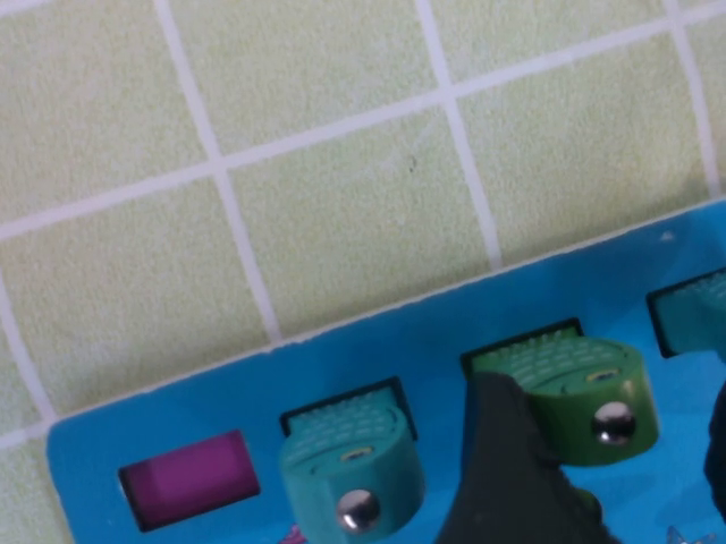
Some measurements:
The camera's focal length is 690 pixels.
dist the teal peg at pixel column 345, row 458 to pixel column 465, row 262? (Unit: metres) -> 0.050 metres
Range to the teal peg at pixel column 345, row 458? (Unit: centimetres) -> 10.7 centimetres
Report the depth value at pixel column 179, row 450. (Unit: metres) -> 0.135 metres
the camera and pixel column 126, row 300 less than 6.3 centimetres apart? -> no
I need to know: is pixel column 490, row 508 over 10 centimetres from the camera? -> no
